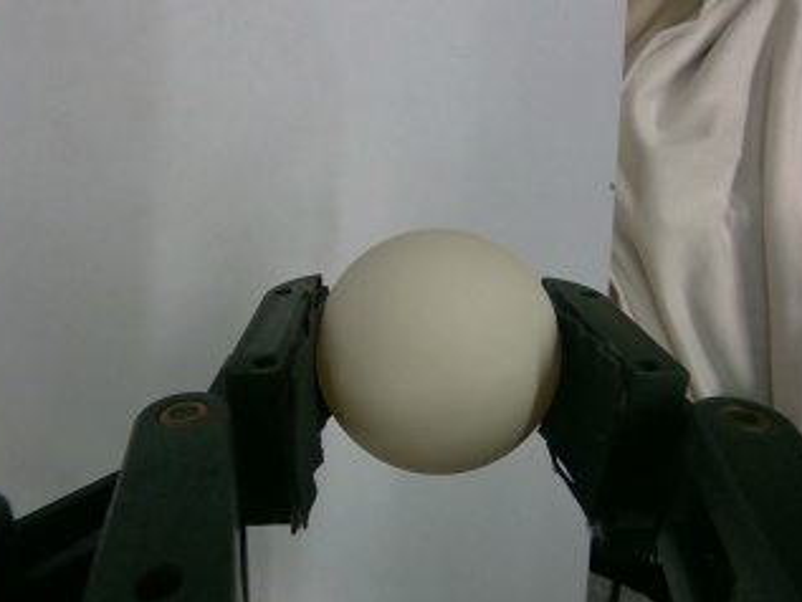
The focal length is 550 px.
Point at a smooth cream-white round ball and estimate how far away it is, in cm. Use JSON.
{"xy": [436, 342], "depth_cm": 7.0}
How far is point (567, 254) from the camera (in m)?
0.214
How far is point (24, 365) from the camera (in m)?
0.181
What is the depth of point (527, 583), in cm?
22.2
